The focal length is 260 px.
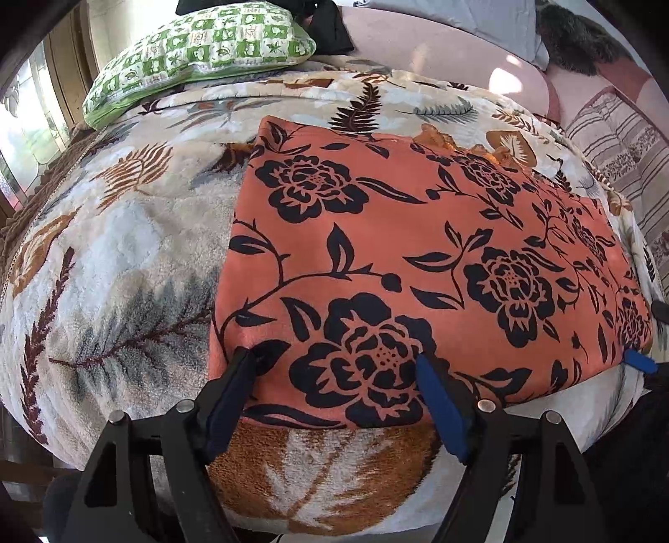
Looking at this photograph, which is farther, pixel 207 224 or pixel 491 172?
pixel 491 172

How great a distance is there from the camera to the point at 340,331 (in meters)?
0.122

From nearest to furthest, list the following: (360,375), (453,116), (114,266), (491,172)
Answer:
(360,375) < (114,266) < (491,172) < (453,116)

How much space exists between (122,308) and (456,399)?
0.192 m

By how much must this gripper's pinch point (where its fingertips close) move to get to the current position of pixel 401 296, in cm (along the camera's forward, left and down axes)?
(0.2, -3.6, -2.9)

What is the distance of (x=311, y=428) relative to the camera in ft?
0.342

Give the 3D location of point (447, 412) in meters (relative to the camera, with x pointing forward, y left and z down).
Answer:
(0.076, -0.040, 0.044)

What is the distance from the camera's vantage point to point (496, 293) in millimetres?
134

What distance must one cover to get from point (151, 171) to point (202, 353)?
0.226 m

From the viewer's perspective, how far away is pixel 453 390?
0.265 ft

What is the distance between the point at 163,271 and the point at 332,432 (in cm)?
14.5

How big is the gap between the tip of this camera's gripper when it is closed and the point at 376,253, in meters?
0.061

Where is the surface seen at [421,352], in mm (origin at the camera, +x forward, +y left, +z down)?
(110, -40, 31)

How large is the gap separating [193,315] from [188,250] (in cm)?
5.0

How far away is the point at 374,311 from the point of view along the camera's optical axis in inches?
5.05

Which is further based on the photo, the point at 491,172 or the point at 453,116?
the point at 453,116

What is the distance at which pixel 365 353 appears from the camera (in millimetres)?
117

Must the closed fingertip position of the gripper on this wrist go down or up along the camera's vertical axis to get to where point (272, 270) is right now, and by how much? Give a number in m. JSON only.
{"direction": "up", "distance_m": 0.043}

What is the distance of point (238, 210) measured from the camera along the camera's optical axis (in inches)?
5.85

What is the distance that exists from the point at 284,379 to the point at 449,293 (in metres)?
0.099

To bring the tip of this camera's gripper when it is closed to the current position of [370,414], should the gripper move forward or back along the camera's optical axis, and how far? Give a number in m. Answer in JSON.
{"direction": "back", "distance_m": 0.027}

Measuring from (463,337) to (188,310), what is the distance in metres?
0.158

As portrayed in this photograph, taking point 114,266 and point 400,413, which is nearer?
point 400,413

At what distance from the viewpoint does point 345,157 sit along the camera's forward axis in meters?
0.187

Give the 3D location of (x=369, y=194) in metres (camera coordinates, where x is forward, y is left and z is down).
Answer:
(0.167, -0.024, -0.063)

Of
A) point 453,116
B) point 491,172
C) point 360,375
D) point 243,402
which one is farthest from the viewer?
point 453,116

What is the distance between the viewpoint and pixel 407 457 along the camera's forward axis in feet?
0.372
